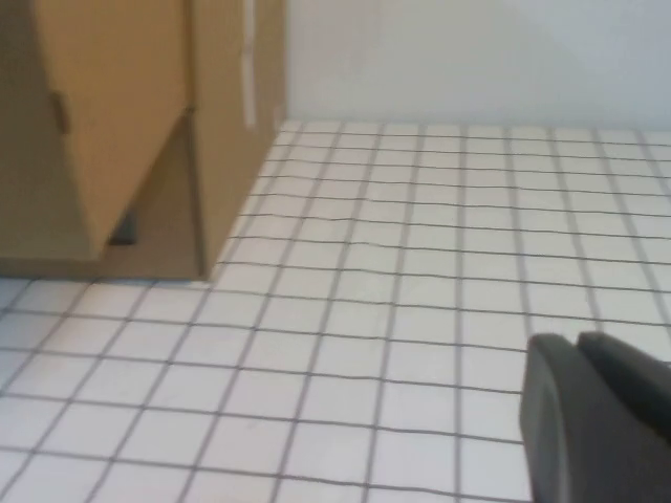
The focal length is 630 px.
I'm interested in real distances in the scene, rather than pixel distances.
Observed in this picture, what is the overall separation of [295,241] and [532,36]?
359mm

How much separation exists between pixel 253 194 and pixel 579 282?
30.4 centimetres

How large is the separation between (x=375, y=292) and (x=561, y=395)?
0.39m

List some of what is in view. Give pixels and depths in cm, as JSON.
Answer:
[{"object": "pale wall", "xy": [472, 53], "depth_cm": 69.8}, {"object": "box", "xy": [127, 137], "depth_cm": 32.2}]

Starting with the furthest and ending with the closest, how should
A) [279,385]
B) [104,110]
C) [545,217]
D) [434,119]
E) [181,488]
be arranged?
[434,119]
[545,217]
[279,385]
[181,488]
[104,110]

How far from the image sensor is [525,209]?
579 mm

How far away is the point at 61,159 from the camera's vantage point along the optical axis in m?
0.26

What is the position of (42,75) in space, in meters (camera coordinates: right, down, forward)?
(-0.107, -0.069, 0.241)

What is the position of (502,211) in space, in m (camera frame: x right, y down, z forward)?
(0.159, -0.043, 0.576)

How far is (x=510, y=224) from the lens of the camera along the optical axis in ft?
1.83

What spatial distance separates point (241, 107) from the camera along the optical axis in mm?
544

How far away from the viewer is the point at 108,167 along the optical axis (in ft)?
0.99

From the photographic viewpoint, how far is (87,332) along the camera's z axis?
45.0 centimetres

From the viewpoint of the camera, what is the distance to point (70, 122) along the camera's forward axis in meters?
0.26

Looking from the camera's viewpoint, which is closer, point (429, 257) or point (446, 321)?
point (446, 321)

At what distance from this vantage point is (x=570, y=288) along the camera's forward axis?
47.9 cm

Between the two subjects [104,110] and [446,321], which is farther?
[446,321]

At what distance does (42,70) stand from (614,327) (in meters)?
0.39
